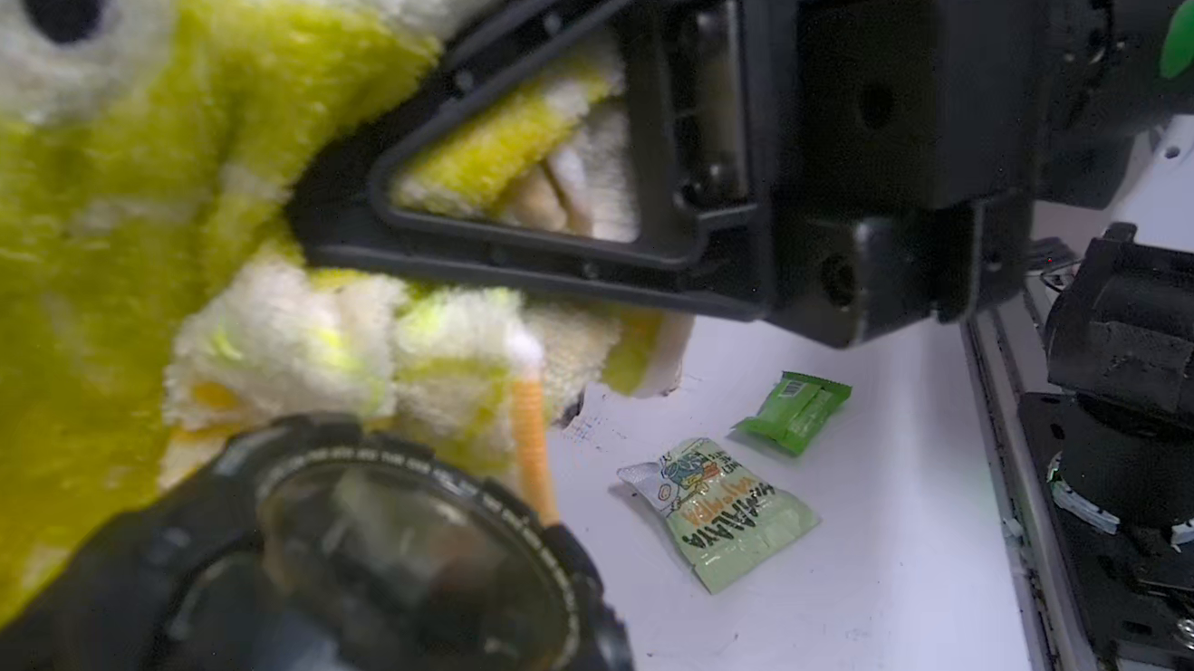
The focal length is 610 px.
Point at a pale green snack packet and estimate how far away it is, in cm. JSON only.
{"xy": [733, 520], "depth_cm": 38.4}
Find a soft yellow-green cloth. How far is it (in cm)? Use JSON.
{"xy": [14, 297], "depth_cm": 7.9}
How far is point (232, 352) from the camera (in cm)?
8.6
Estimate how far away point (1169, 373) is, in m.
0.271
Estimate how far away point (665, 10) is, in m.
0.092
